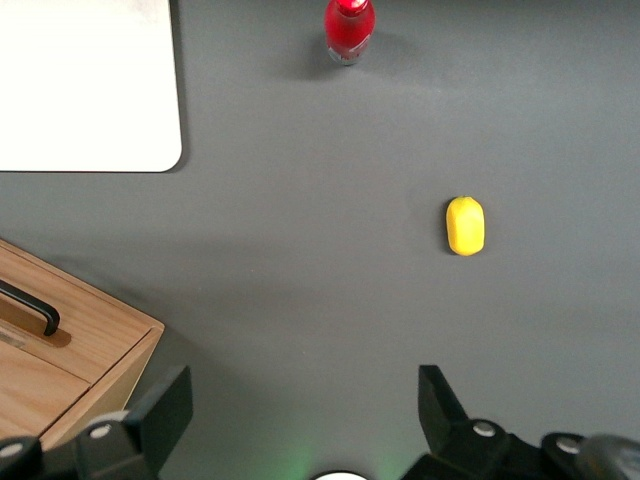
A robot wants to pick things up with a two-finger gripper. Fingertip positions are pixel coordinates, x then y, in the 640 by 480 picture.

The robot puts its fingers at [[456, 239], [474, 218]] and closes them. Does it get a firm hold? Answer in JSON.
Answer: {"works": false, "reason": "too_narrow"}

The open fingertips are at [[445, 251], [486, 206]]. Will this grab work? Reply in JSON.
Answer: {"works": true}

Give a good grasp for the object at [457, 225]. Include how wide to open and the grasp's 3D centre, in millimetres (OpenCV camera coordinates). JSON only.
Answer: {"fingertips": [[441, 246], [481, 200]], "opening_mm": 83, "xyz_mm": [191, -23, 538]}

